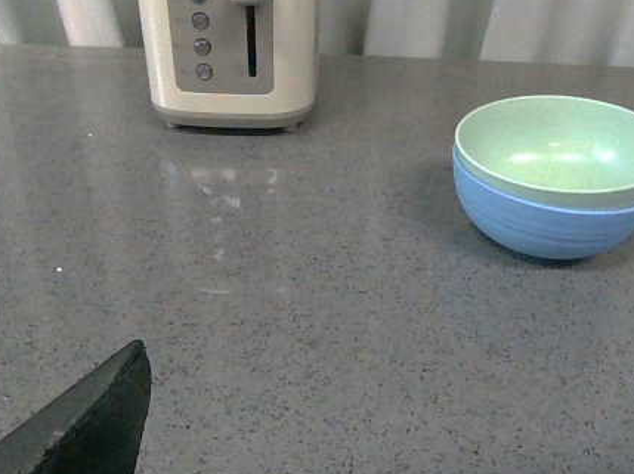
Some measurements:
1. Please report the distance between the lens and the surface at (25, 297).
Somewhere near 34.4 centimeters.
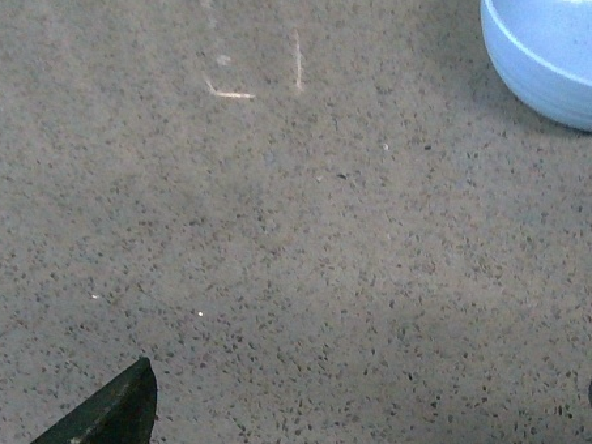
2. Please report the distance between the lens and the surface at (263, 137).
Somewhere near 28.6 centimeters.
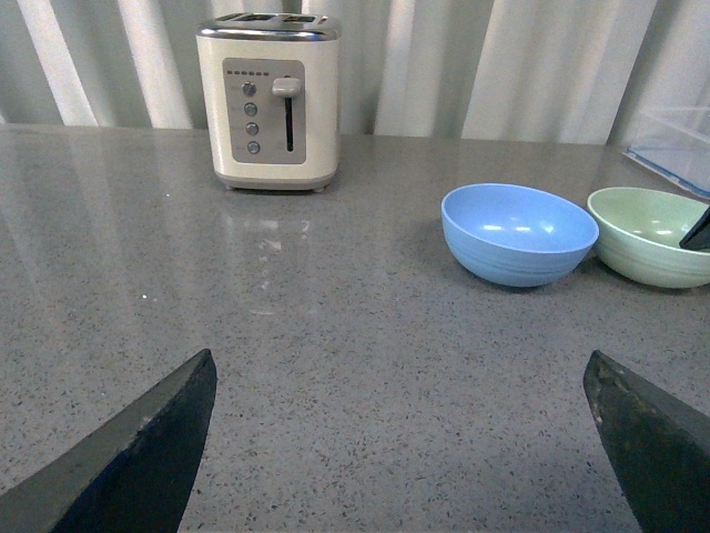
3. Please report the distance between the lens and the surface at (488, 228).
Somewhere near 44.5 centimeters.
